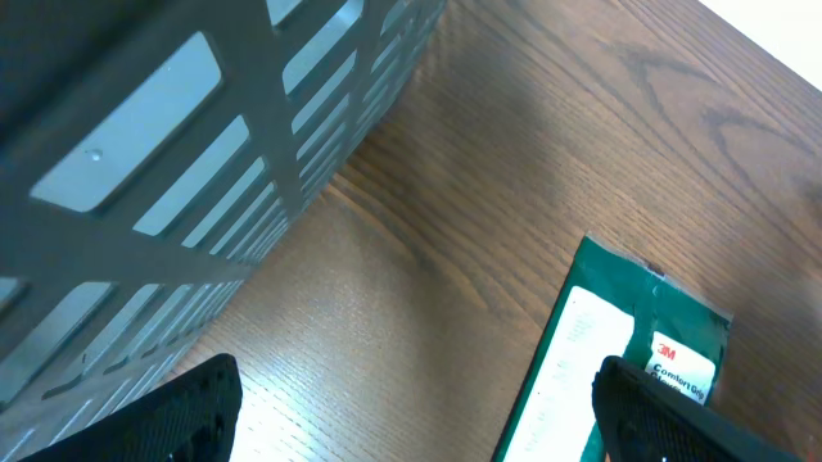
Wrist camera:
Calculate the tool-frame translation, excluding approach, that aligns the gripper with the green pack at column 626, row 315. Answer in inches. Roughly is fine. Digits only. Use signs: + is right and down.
(6, 5)
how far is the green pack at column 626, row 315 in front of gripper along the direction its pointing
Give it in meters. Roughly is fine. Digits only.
0.17
